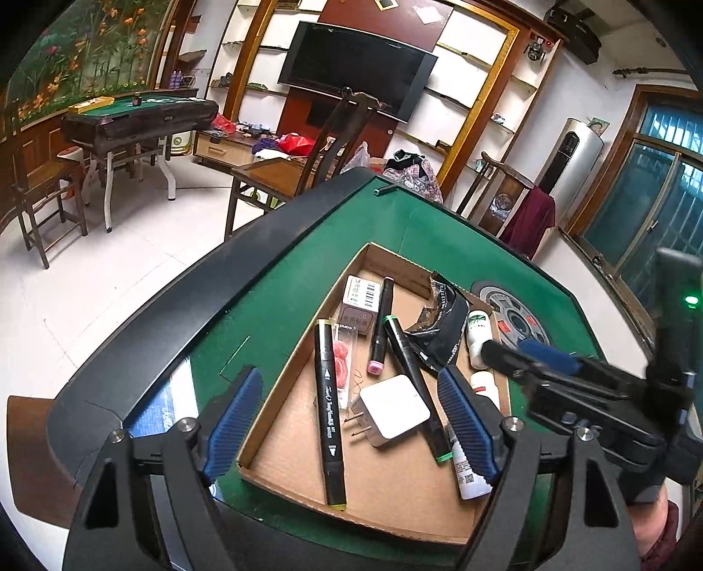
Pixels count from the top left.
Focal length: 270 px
From the lens, the spot at 327,111 is about 198cm away.
The image puts the spot at 165,173 at a depth of 142cm.
Relative to the camera, the spot at 219,344 sits at a depth of 21cm.
From the viewpoint of this photo, the spot at 269,115 is 213cm away.
Comparing the spot at 231,264 with the spot at 411,439, the nearer to the camera is the spot at 411,439.
From the lens, the spot at 534,168 is about 165cm away.
The real-world distance between the spot at 219,344 and the spot at 411,439 is approximately 18cm.
